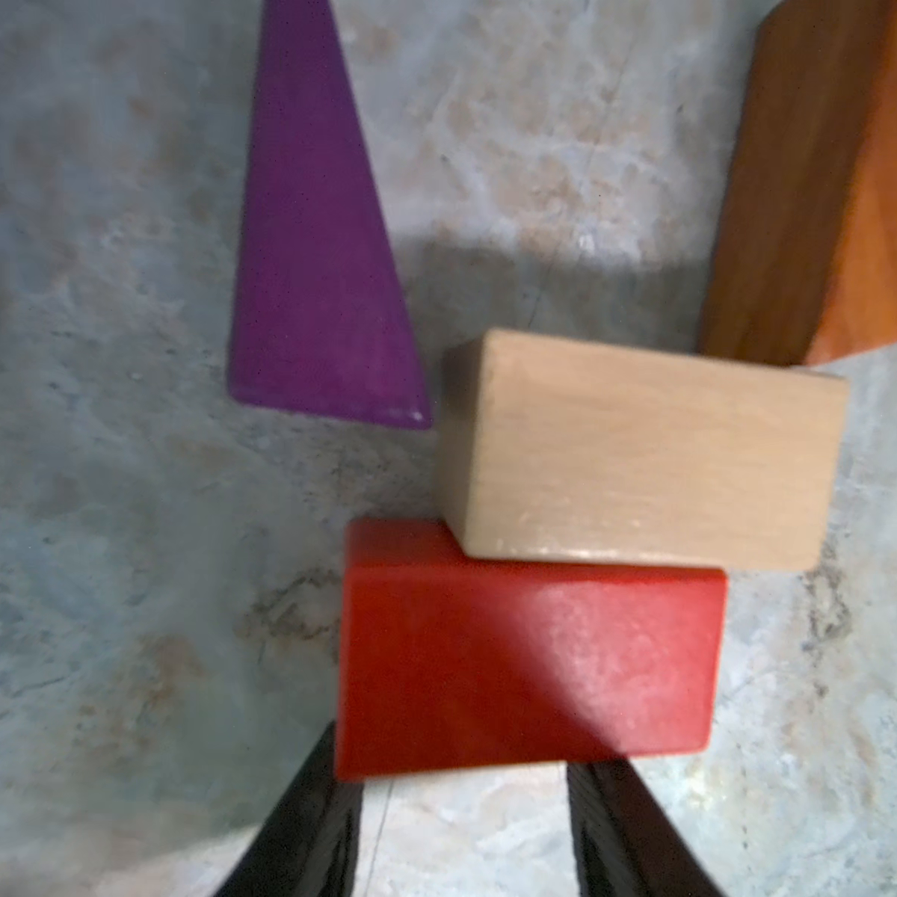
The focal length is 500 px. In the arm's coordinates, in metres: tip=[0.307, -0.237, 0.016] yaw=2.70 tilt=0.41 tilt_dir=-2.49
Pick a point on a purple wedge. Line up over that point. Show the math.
Purple wedge: pixel (312, 273)
Where the gripper would land: (454, 715)
Gap right in the picture ≈ -0.022 m
Gap up in the picture ≈ 0.076 m
Picture right, in the arm's axes = (cos(yaw), sin(yaw)) = (cos(2.70), sin(2.70)) = (-0.904, 0.427)
Picture up, in the arm's axes = (-sin(yaw), cos(yaw)) = (-0.427, -0.904)
Move = gap right × picture right + gap up × picture up = -0.022 × (-0.904, 0.427) + 0.076 × (-0.427, -0.904) = (-0.013, -0.078) m
New position = tip + move = (0.307, -0.237) + (-0.013, -0.078) = (0.294, -0.315) m
Length of the move = √((-0.013)² + (-0.078)²) = 0.079 m
Lined up to begin with (within 0.02 m)? 0.079 ≥ 0.02, so no
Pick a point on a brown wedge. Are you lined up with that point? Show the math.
Brown wedge: pixel (839, 194)
Where the gripper would land: (454, 715)
Gap right in the picture ≈ 0.054 m
Gap up in the picture ≈ 0.089 m
Picture right, in the arm's axes = (cos(yaw), sin(yaw)) = (cos(2.70), sin(2.70)) = (-0.904, 0.427)
Picture up, in the arm's axes = (-sin(yaw), cos(yaw)) = (-0.427, -0.904)
Move = gap right × picture right + gap up × picture up = 0.054 × (-0.904, 0.427) + 0.089 × (-0.427, -0.904) = (-0.087, -0.057) m
New position = tip + move = (0.307, -0.237) + (-0.087, -0.057) = (0.220, -0.294) m
Length of the move = √((-0.087)² + (-0.057)²) = 0.104 m
Lined up (within 0.02 m)? 0.104 ≥ 0.02, so no
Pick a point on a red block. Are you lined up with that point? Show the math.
Red block: pixel (531, 659)
Where the gripper would land: (454, 715)
Gap right in the picture ≈ 0.006 m
Gap up in the picture ≈ 0.026 m
Picture right, in the arm's axes = (cos(yaw), sin(yaw)) = (cos(2.70), sin(2.70)) = (-0.904, 0.427)
Picture up, in the arm's axes = (-sin(yaw), cos(yaw)) = (-0.427, -0.904)
Move = gap right × picture right + gap up × picture up = 0.006 × (-0.904, 0.427) + 0.026 × (-0.427, -0.904) = (-0.017, -0.021) m
New position = tip + move = (0.307, -0.237) + (-0.017, -0.021) = (0.290, -0.258) m
Length of the move = √((-0.017)² + (-0.021)²) = 0.027 m
Lined up (within 0.02 m)? 0.027 ≥ 0.02, so no
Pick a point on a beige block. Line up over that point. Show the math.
Beige block: pixel (639, 460)
Where the gripper would land: (454, 715)
Gap right in the picture ≈ 0.023 m
Gap up in the picture ≈ 0.053 m
Picture right, in the arm's axes = (cos(yaw), sin(yaw)) = (cos(2.70), sin(2.70)) = (-0.904, 0.427)
Picture up, in the arm's axes = (-sin(yaw), cos(yaw)) = (-0.427, -0.904)
Move = gap right × picture right + gap up × picture up = 0.023 × (-0.904, 0.427) + 0.053 × (-0.427, -0.904) = (-0.043, -0.038) m
New position = tip + move = (0.307, -0.237) + (-0.043, -0.038) = (0.264, -0.275) m
Length of the move = √((-0.043)² + (-0.038)²) = 0.057 m
Lined up to begin with (within 0.02 m)? 0.057 ≥ 0.02, so no
